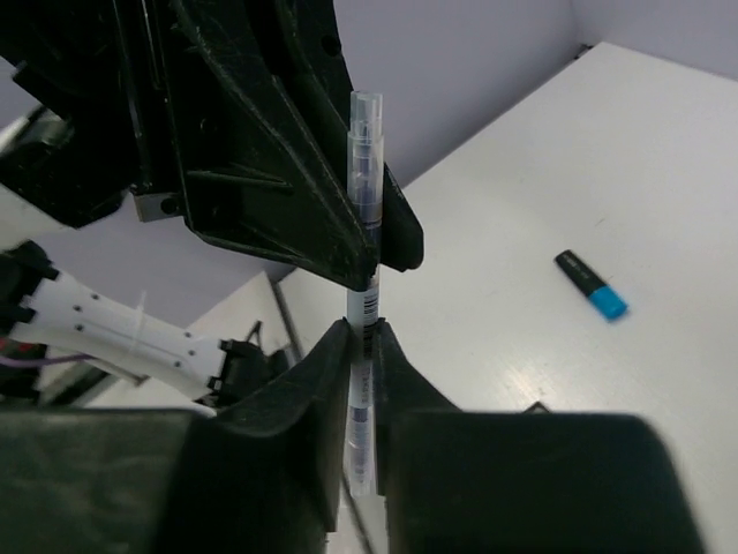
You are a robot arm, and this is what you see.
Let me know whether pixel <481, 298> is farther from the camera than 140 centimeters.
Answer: Nope
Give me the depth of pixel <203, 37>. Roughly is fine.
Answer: Around 13 centimeters
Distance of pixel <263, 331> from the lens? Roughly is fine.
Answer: Around 75 centimeters
